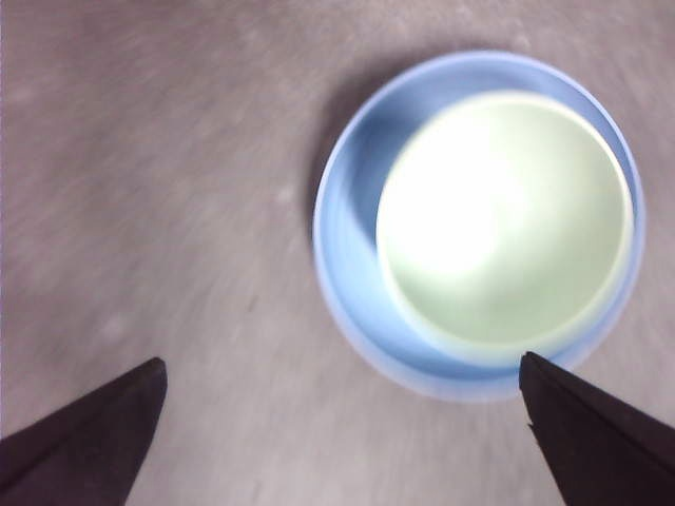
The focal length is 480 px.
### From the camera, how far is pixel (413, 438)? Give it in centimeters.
31.2

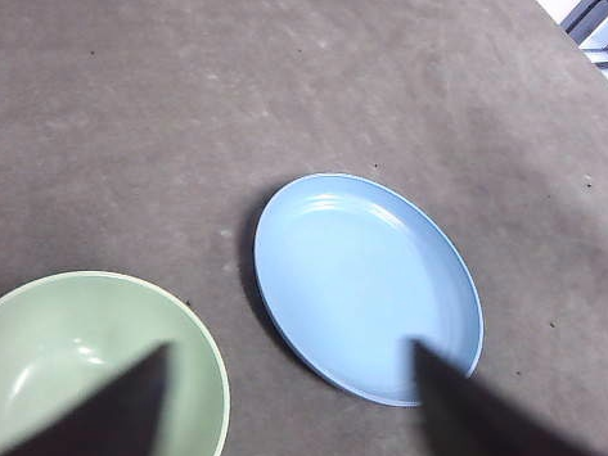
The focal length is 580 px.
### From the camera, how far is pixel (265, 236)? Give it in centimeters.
43.7

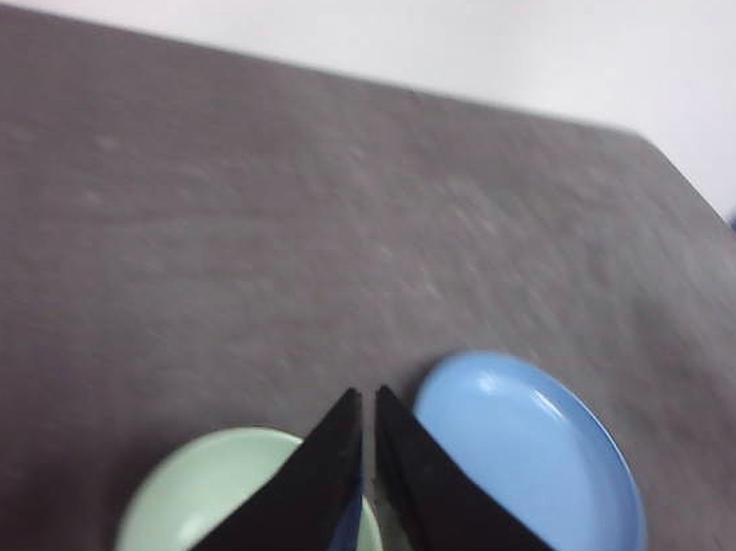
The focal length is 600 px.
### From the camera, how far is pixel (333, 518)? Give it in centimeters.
8.5

